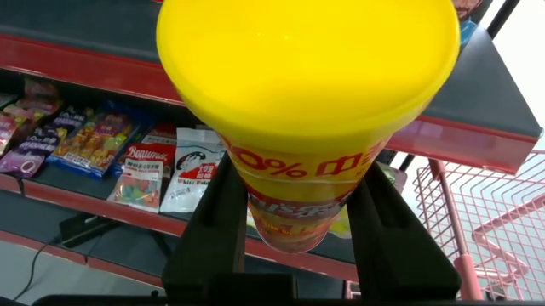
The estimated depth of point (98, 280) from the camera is 98.5cm.
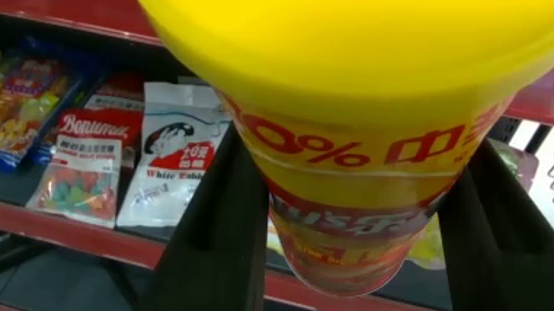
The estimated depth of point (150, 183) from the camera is 67.2cm.
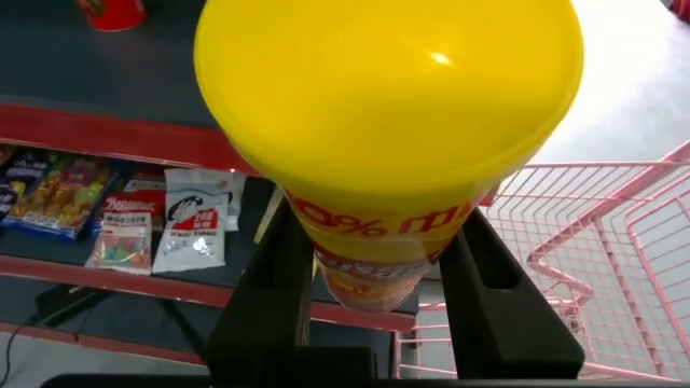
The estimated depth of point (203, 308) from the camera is 103.2cm.
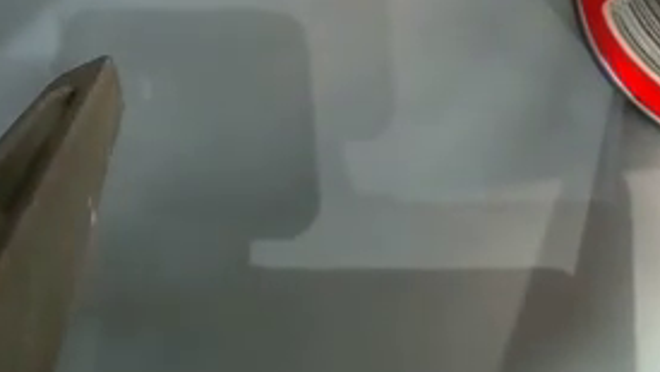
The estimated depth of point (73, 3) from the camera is 16.0cm.
